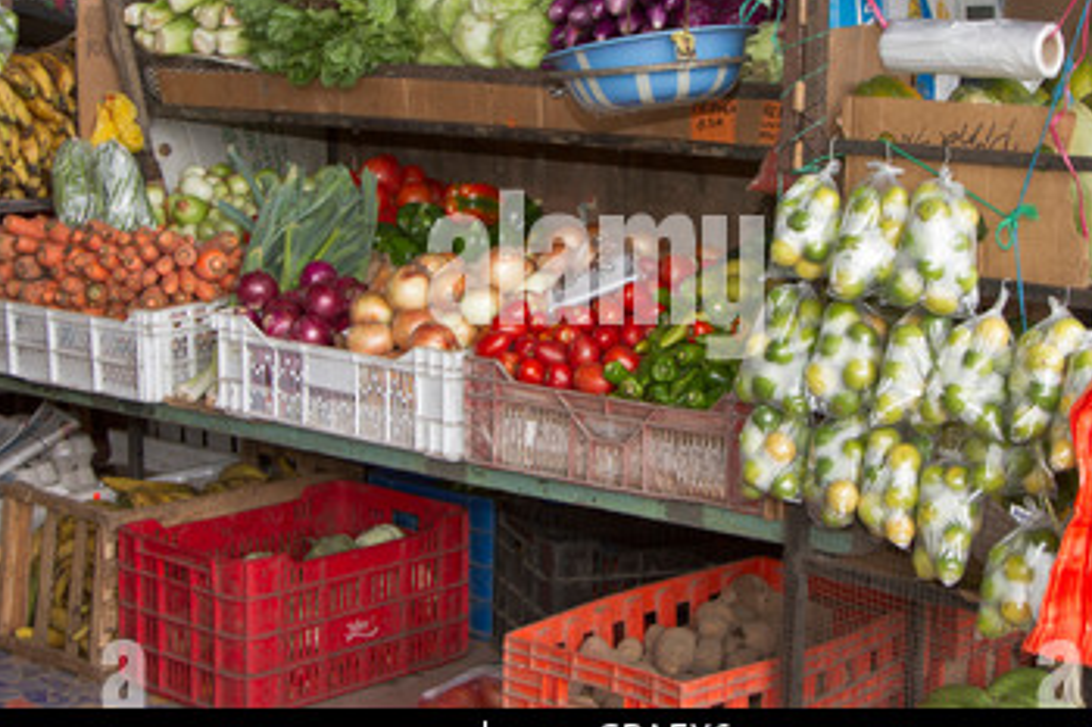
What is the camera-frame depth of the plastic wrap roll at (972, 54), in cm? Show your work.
Opposite edges: (878, 42), (1066, 53)
Physical size across the line of sight: about 38.9 cm
Size in pixels = sqrt((1066 - 878)^2 + (53 - 42)^2) = 188 px
Focal length: about 1680 px
Distance from the camera = focal length * physical size / size in pixels = 1680 * 38.9 / 188 = 347.6 cm
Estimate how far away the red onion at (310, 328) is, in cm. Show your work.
Opposite edges: (292, 326), (334, 335)
Physical size across the line of sight: about 12.5 cm
Size in pixels = sqrt((334 - 292)^2 + (335 - 326)^2) = 43 px
Distance from the camera = focal length * physical size / size in pixels = 1680 * 12.5 / 43 = 488.4 cm
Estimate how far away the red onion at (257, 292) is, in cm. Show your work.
Opposite edges: (235, 291), (279, 291)
Physical size across the line of sight: about 13.4 cm
Size in pixels = 279 - 235 = 44 px
Distance from the camera = focal length * physical size / size in pixels = 1680 * 13.4 / 44 = 511.6 cm
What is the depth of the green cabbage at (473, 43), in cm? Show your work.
Opposite edges: (473, 12), (473, 66)
Physical size across the line of sight: about 16.2 cm
Size in pixels = 66 - 12 = 54 px
Distance from the camera = focal length * physical size / size in pixels = 1680 * 16.2 / 54 = 504.0 cm
